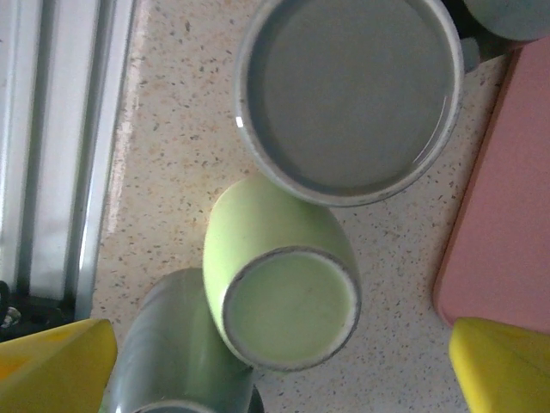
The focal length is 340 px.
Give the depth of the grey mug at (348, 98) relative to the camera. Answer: Looks like 10.8 centimeters.
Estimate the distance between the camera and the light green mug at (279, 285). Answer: Close to 13.1 centimeters.
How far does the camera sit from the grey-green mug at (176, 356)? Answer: 15.6 centimeters.
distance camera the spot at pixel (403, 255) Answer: Roughly 24.8 centimeters from the viewpoint.
